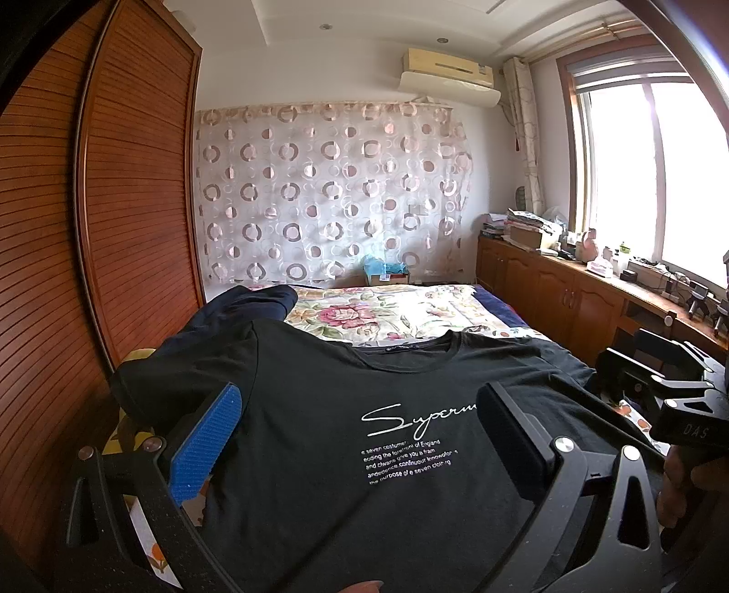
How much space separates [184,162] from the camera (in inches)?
36.37

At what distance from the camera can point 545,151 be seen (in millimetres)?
1594

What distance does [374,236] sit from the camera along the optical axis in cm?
209.6

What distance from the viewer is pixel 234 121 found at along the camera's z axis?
160.3cm

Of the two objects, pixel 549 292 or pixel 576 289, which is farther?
pixel 549 292

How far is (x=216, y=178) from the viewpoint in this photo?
174.2 cm

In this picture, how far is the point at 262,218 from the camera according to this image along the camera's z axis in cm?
192.3

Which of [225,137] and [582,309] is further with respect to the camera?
[225,137]

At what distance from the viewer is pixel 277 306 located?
403mm

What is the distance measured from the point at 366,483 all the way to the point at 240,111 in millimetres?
2282

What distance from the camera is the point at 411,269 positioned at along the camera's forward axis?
220.6 cm

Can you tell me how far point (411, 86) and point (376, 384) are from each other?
2.184 m

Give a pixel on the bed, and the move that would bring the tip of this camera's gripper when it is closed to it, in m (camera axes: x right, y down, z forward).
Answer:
(411, 314), offset (0.237, -0.010, 1.113)

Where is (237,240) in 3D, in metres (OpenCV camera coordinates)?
(-0.905, -0.512, 1.948)

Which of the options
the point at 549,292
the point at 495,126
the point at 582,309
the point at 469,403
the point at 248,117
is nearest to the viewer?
the point at 469,403

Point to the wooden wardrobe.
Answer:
[92, 229]

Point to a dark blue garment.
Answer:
(245, 304)

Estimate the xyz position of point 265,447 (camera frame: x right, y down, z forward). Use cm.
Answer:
(-8.9, 13.3, 24.0)

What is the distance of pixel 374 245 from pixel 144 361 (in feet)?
6.484

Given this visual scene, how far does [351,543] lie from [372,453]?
0.102 metres
